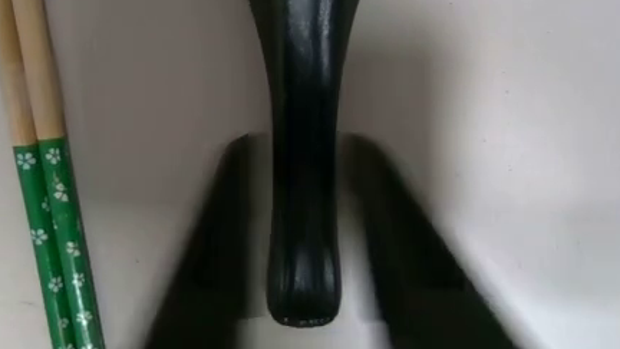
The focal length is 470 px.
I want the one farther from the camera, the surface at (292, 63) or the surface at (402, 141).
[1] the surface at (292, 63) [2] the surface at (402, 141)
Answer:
2
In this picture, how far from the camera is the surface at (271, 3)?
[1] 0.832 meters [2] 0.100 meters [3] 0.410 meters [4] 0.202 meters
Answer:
2
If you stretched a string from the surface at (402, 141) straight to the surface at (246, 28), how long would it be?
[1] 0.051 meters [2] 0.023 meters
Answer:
1
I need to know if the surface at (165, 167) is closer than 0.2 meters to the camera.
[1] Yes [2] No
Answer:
1
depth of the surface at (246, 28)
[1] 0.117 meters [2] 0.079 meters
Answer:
1
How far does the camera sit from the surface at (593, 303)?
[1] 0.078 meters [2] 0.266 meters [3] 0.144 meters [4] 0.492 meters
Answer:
3
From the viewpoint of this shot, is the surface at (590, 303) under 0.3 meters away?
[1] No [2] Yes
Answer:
2
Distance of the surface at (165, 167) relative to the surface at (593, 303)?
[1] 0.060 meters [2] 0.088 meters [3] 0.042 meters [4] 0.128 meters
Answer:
4
